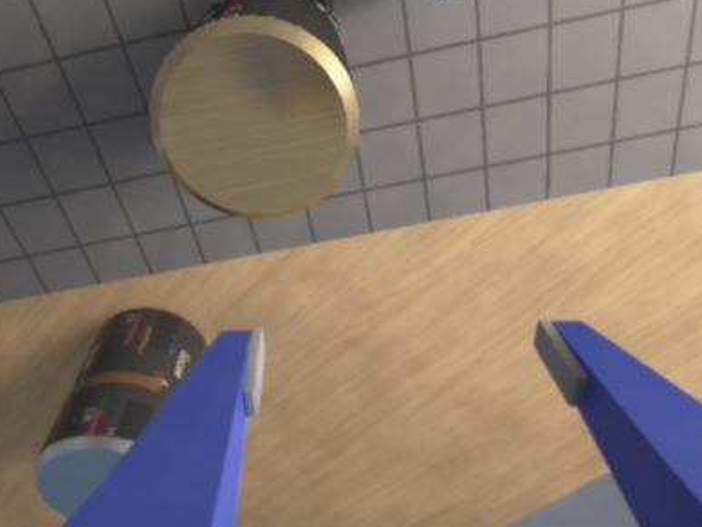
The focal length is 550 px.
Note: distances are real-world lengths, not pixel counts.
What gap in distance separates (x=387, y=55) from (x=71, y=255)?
21.9 cm

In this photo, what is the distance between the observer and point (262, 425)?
420 mm

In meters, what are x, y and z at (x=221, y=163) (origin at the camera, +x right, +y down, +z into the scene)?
(-0.042, -0.032, 0.175)

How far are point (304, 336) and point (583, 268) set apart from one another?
0.607ft

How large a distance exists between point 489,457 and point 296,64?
15.21 inches

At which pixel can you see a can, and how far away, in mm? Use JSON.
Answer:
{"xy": [258, 101], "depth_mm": 165}

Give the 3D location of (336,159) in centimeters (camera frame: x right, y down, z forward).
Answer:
(-0.5, -3.3, 17.7)

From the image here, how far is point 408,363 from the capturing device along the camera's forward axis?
39.5 cm

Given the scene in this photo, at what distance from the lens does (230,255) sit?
336 millimetres

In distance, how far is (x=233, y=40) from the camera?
15.5 cm

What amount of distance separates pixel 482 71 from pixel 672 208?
149 mm

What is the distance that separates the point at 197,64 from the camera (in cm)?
15.7

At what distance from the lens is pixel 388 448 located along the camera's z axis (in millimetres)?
443

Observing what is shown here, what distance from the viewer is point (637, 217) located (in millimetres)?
341

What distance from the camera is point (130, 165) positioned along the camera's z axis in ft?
0.98
